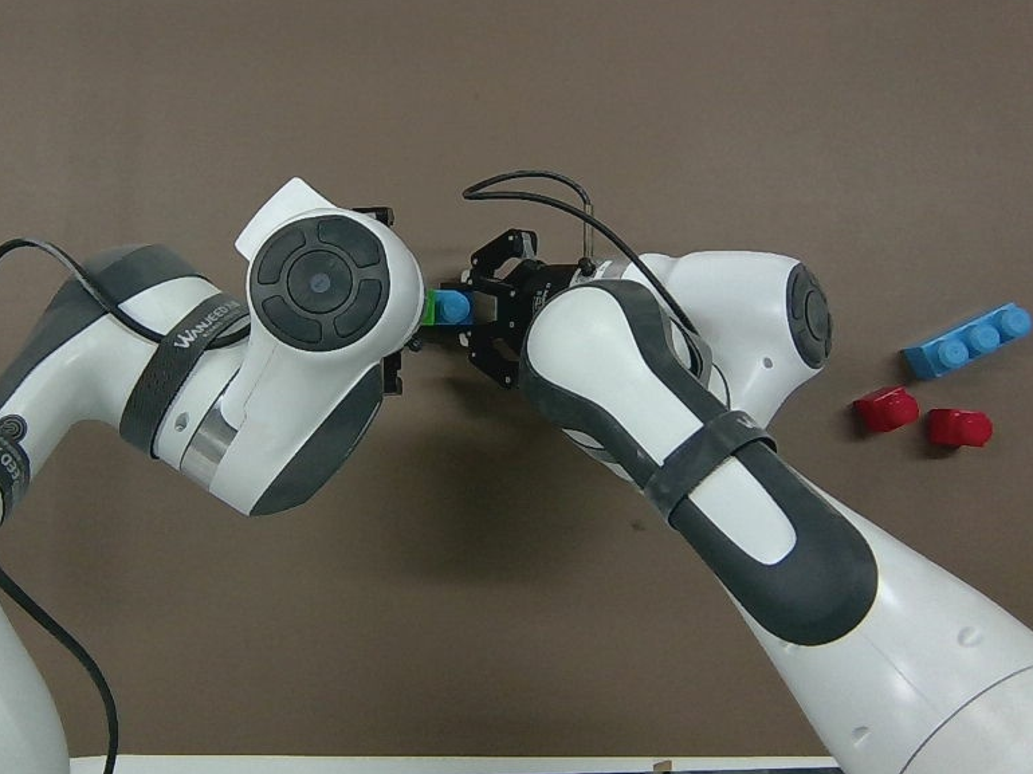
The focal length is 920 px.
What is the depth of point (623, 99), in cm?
88.0
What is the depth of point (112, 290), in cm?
48.4
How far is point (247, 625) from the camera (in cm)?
82.0
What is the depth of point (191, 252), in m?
0.869
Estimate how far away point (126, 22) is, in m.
0.886
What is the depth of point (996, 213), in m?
0.869
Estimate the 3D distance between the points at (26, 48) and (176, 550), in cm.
49.8
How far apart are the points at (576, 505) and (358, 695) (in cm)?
25.6
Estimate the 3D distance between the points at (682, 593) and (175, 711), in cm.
46.4
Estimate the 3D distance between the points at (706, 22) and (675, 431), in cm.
54.7
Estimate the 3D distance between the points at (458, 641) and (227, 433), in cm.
43.2
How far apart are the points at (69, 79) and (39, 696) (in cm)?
65.7
